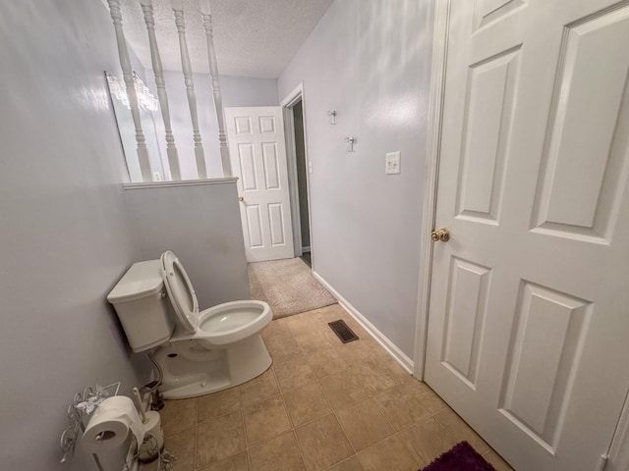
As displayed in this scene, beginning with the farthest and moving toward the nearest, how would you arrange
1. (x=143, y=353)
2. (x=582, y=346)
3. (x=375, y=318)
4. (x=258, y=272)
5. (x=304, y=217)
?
(x=304, y=217)
(x=258, y=272)
(x=375, y=318)
(x=143, y=353)
(x=582, y=346)

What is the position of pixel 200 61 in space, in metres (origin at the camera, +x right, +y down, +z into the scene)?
(-1.21, -1.84, 2.65)

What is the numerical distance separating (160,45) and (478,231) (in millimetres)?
3000

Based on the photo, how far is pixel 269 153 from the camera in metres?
3.24

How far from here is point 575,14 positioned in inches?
26.5

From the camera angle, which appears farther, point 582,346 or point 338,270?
point 338,270

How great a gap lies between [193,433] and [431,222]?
60.7 inches

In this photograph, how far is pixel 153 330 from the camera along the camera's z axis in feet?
3.93

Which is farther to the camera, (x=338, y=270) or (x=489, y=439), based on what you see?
(x=338, y=270)

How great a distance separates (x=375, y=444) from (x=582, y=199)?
122 cm

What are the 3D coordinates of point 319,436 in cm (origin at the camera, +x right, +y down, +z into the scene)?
(3, 94, 118)

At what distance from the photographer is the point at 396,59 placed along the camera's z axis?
129 cm

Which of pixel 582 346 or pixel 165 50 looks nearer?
pixel 582 346

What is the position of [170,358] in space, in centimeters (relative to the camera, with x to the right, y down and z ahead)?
(-82, 70, 143)

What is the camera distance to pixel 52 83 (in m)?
0.91

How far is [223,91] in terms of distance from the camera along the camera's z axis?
3.09 meters

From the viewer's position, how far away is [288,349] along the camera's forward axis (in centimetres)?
177

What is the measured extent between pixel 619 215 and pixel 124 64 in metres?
2.14

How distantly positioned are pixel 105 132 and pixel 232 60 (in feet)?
6.19

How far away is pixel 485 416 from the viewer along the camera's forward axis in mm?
1094

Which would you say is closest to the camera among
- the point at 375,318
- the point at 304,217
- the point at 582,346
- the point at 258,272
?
the point at 582,346

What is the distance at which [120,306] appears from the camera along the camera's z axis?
1.10 m

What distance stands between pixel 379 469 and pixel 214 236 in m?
1.51
